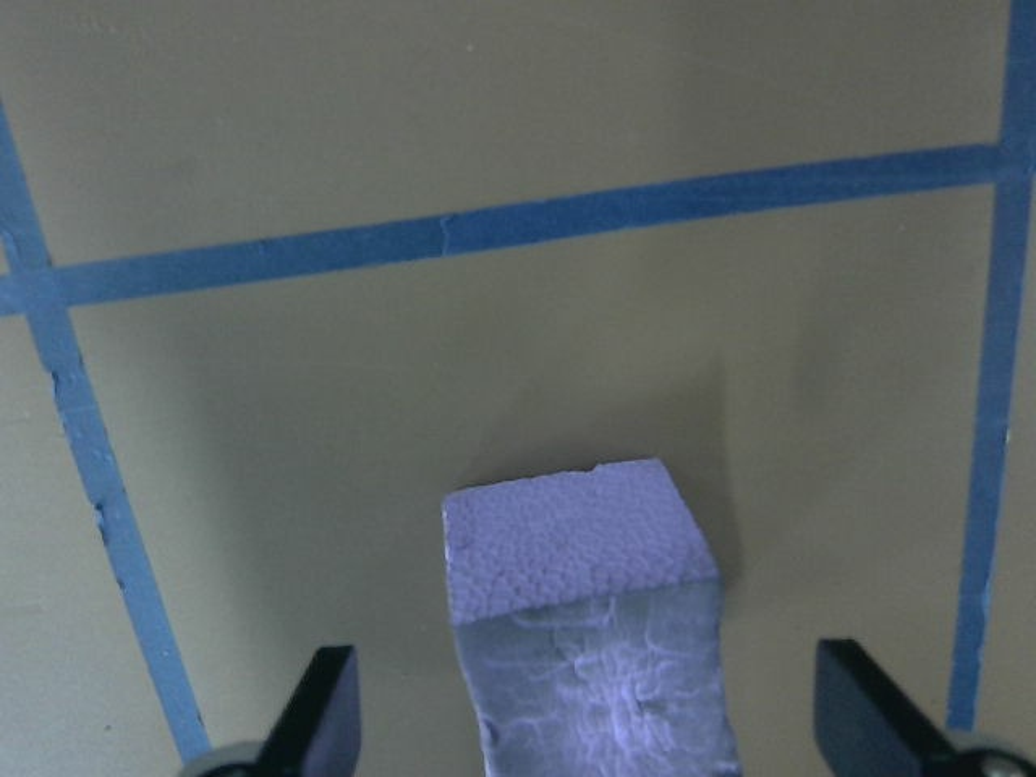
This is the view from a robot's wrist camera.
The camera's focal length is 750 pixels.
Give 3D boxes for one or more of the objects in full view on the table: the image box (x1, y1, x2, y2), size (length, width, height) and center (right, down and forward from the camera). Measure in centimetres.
- purple foam block: [444, 460, 719, 625], [5.7, 0.5, 5.3], [1.1, 3.3, 17.9] cm

